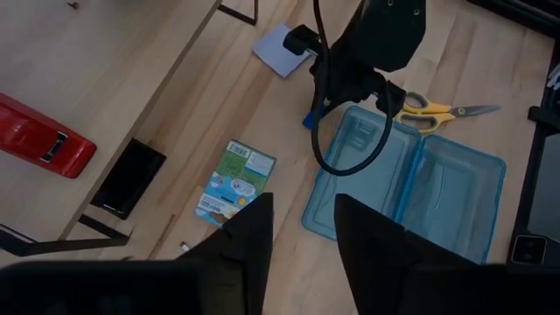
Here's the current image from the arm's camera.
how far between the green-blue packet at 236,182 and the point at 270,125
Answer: 10.9 centimeters.
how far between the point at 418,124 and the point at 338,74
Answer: 21.0 centimeters.
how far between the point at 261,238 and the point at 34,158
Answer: 25.5 centimeters.
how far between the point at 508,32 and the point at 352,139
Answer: 39.3 centimeters.
